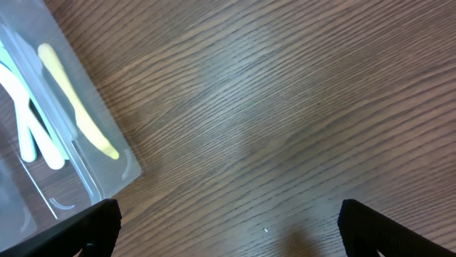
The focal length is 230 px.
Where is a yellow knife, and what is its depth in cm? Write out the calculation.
Position in the image: (75, 107)
Opposite edges: (39, 46), (107, 155)
Apparent size = sqrt((107 - 39)**2 + (155 - 46)**2) = 128 px
Actual size ~ 17.0 cm
Distance = focal length * actual size / apparent size = 230 * 17.0 / 128 = 30.5 cm
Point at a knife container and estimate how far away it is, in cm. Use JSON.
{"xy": [107, 171], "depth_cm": 30.1}
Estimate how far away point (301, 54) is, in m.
0.250
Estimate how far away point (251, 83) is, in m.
0.262
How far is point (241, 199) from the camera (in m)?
0.279
